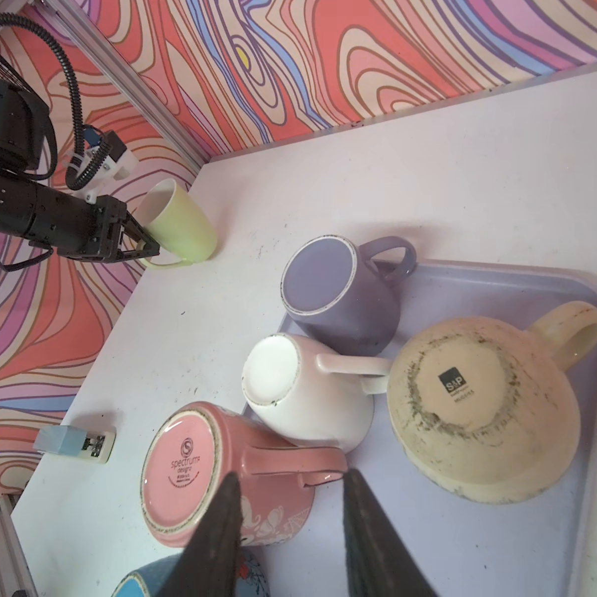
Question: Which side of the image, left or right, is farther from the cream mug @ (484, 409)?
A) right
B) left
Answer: B) left

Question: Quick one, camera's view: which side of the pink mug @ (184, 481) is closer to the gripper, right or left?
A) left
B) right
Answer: B) right

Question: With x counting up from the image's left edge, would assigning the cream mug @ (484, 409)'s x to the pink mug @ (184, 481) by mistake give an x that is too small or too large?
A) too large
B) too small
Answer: A) too large

